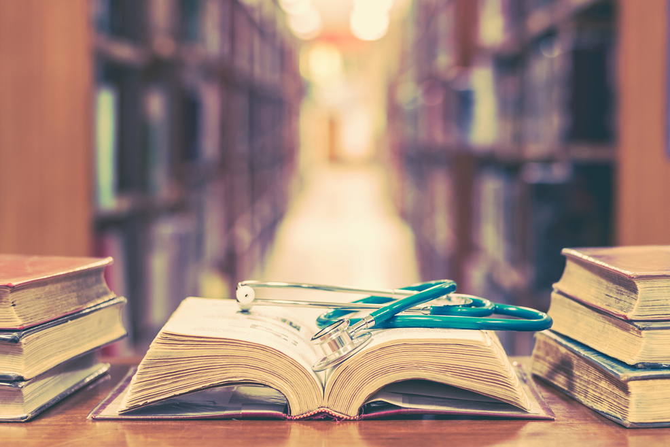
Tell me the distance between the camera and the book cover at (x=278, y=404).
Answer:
About 74.6 cm.
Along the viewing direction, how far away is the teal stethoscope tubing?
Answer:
About 73.3 cm.
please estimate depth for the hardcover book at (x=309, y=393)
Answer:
About 72.2 cm.
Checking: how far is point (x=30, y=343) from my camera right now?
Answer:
About 71.9 cm.
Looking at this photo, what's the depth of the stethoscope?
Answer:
About 73.1 cm.
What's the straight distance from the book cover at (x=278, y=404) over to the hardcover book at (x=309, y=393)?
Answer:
About 3.7 cm.
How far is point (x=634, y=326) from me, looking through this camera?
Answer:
About 70.5 cm.
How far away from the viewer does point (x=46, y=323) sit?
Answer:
About 73.5 cm.
